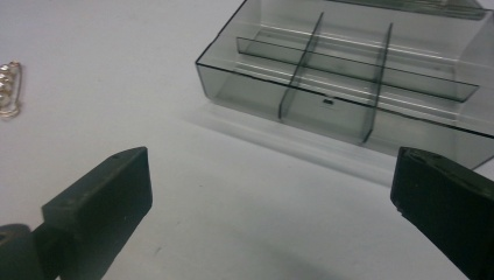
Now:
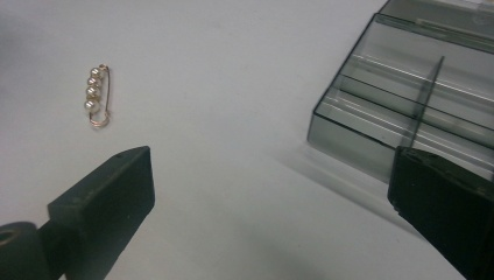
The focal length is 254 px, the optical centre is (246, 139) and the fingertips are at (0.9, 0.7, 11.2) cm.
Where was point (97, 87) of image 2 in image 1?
[7, 82]
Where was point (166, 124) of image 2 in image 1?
[77, 106]
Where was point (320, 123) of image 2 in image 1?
[209, 73]
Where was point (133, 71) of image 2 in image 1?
[46, 64]
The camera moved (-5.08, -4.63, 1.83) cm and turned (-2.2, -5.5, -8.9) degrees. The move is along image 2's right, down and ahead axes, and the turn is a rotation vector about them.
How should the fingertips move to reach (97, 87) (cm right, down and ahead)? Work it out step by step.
Match in image 1: (7, 82)
Lens distortion: small
Corrected for the turn = (7, 82) rotated by (2.2, 5.5, 8.9) degrees = (58, 44)
Parallax in y = 44 − 87 = -43 px
Pixels from centre = 44 − 139 = -95 px
Depth = (focal length × move down − pixels from centre × move ahead) ÷ parallax = (254 × (-4.63) − (-95) × 1.83) ÷ (-43) = (-1176.02 − (-173.85)) ÷ (-43) = -1002.17 ÷ (-43) = 23.3 cm
Right of the camera = (x − centre x) × depth ÷ focal length = (97 − 246) × 23.3 ÷ 254 = -13.7 cm
Down from the camera = (y − centre y) × depth ÷ focal length = (87 − 139) × 23.3 ÷ 254 = -4.8 cm
From the fingertips = (right, down, depth) − fingertips = (-13.7, -4.8, 23.3) − (0.9, 0.7, 11.2) = (-14.6, -5.5, 12.1) cm
Would the fingertips close on that exact spot? no
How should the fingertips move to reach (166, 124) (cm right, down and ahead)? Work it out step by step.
Match in image 1: (77, 106)
Lens distortion: small
Corrected for the turn = (77, 106) rotated by (2.2, 5.5, 8.9) degrees = (116, 75)
Parallax in x = 116 − 166 = -50 px
Pixels from centre = 116 − 246 = -130 px
Depth = (focal length × move right − pixels from centre × move ahead) ÷ parallax = (254 × (-5.08) − (-130) × 1.83) ÷ (-50) = (-1290.32 − (-237.9)) ÷ (-50) = -1052.42 ÷ (-50) = 21.0 cm
Right of the camera = (x − centre x) × depth ÷ focal length = (166 − 246) × 21.0 ÷ 254 = -6.6 cm
Down from the camera = (y − centre y) × depth ÷ focal length = (124 − 139) × 21.0 ÷ 254 = -1.2 cm
From the fingertips = (right, down, depth) − fingertips = (-6.6, -1.2, 21.0) − (0.9, 0.7, 11.2) = (-7.5, -1.9, 9.8) cm
Would the fingertips close on that exact spot? no
